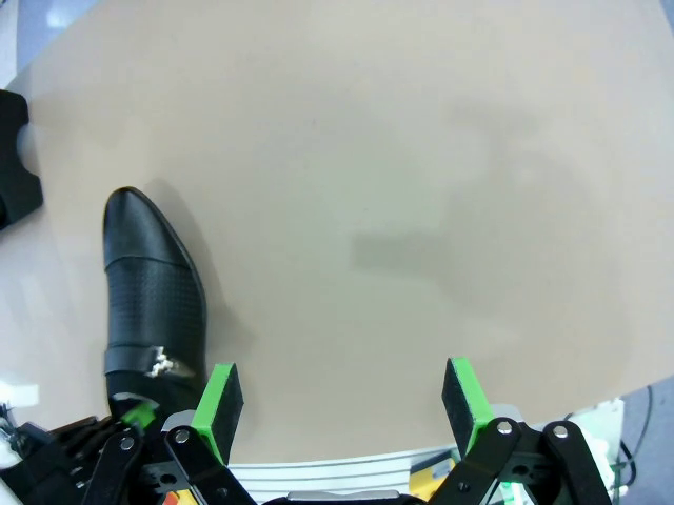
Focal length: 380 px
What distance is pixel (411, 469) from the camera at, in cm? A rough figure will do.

It's about 53 centimeters away.

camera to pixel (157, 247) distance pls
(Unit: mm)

Pixel (157, 247) sits about 313 millimeters away.

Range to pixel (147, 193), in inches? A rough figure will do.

The depth is 14 inches.

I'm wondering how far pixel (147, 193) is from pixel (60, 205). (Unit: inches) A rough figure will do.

Just about 6 inches.

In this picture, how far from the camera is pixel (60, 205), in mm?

Roughly 386 millimeters from the viewpoint.

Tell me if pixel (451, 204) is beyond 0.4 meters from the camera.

No

